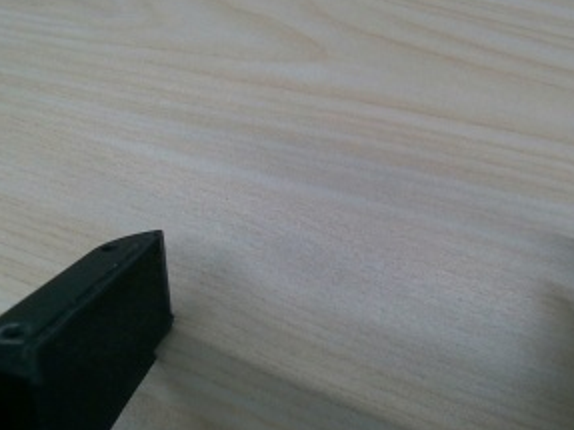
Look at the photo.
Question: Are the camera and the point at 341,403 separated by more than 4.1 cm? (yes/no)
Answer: Yes.

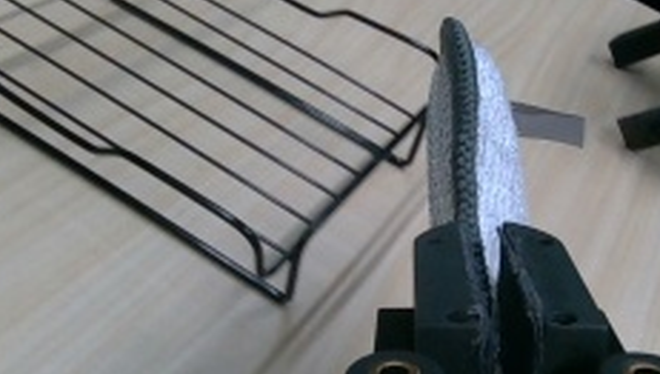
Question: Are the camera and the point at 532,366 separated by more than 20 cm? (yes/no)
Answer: No.

